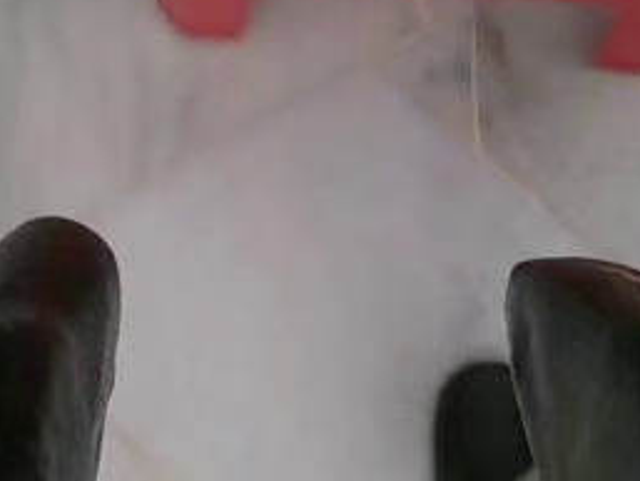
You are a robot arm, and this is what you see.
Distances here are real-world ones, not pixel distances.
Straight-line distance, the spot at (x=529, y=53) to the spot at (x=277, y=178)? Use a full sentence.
The straight-line distance between the spot at (x=529, y=53) and the spot at (x=277, y=178) is 186 millimetres.
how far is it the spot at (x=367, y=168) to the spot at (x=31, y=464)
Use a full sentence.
The Euclidean distance from the spot at (x=367, y=168) to the spot at (x=31, y=464) measures 606 millimetres.
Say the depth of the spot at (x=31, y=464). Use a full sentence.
From the viewpoint of this photo, the spot at (x=31, y=464) is 65 millimetres away.
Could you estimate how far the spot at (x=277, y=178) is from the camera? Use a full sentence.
The range from the camera to the spot at (x=277, y=178) is 664 millimetres.
